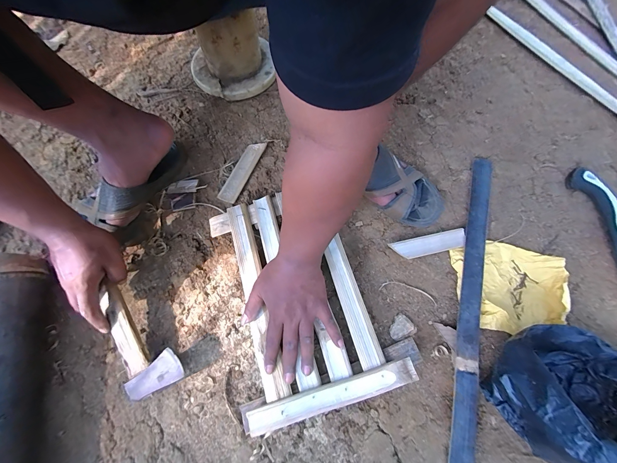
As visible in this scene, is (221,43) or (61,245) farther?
(221,43)

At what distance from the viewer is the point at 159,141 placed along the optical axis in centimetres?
46.3

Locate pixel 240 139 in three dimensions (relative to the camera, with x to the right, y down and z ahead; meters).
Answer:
(-0.146, -0.198, 0.578)

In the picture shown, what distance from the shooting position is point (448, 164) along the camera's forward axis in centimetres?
53.7

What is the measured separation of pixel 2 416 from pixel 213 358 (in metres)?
0.258

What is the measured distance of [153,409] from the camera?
0.400 meters

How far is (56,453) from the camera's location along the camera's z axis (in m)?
0.390

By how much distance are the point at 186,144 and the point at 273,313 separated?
41.2cm

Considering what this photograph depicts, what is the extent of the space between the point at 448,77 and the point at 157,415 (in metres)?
0.878

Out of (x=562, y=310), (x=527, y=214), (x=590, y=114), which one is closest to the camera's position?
(x=562, y=310)

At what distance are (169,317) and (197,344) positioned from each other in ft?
0.222

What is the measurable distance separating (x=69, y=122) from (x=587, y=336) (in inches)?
30.93

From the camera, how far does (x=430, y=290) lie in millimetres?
451

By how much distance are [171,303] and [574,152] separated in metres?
0.821

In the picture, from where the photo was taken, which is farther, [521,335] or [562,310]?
[562,310]

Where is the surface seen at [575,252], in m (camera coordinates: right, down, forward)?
(0.464, 0.036, 0.468)

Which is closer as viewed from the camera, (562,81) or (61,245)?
(61,245)

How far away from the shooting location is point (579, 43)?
2.093 feet

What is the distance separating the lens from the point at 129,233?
49.9 cm

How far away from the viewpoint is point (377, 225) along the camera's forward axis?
497 mm

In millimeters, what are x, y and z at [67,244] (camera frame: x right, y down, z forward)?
(-325, 17, 363)

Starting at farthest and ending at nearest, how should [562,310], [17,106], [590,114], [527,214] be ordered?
[590,114]
[527,214]
[562,310]
[17,106]

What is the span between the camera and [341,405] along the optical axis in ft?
1.217
